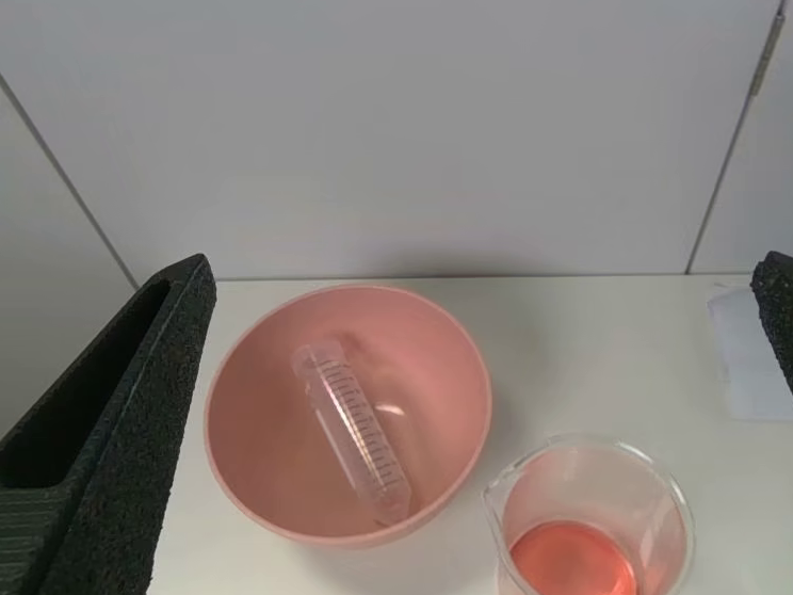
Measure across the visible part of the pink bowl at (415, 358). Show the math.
Physical size ≈ 14.8 cm
Opposite edges: (206, 416), (489, 416)
Size in pixels = 489 - 206 = 283 px
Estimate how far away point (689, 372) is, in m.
0.439
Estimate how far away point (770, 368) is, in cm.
42.8
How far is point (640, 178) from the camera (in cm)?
41.5
